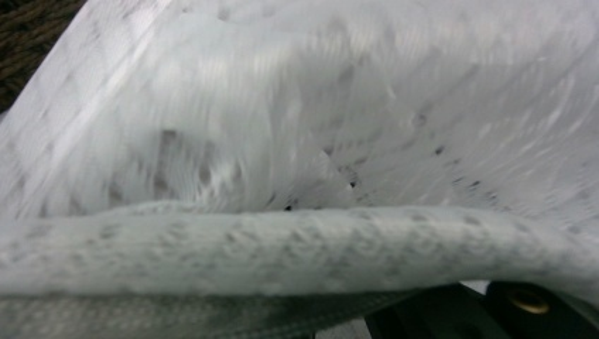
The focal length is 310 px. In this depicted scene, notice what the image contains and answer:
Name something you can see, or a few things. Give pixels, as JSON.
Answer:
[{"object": "bag", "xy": [297, 247]}]

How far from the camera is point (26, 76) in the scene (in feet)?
0.563
